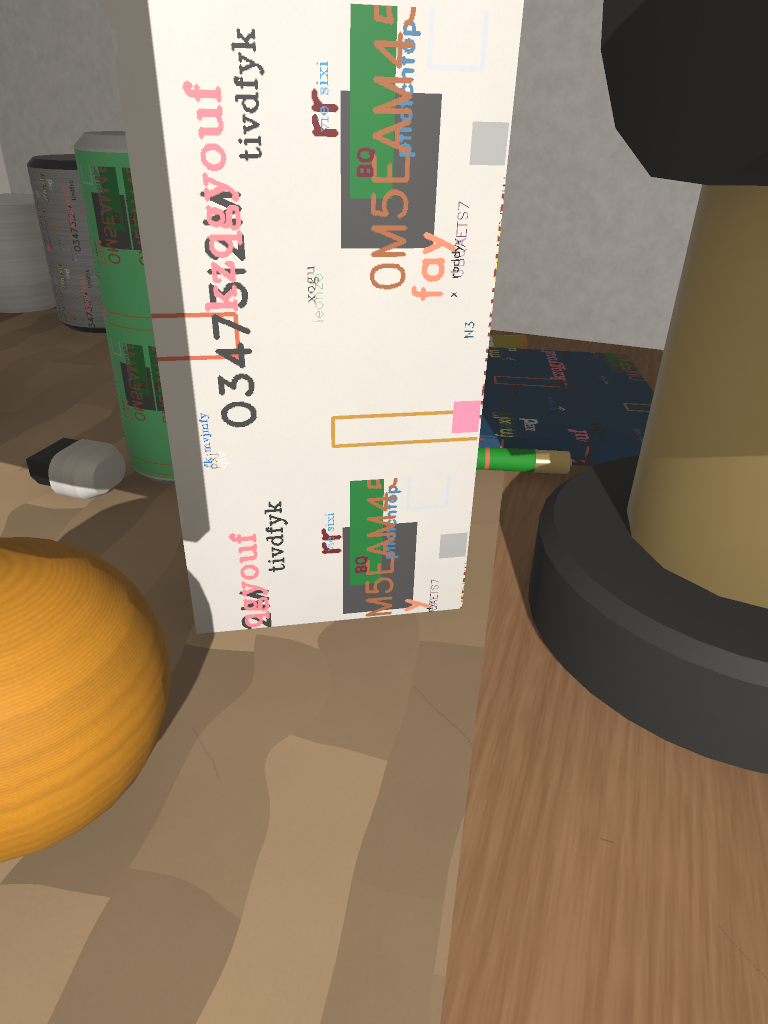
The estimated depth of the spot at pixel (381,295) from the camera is 0.176 metres.
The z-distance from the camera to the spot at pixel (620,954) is 0.141 metres.
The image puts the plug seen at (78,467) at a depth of 0.280 metres.
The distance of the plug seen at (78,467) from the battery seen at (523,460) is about 0.190 metres.
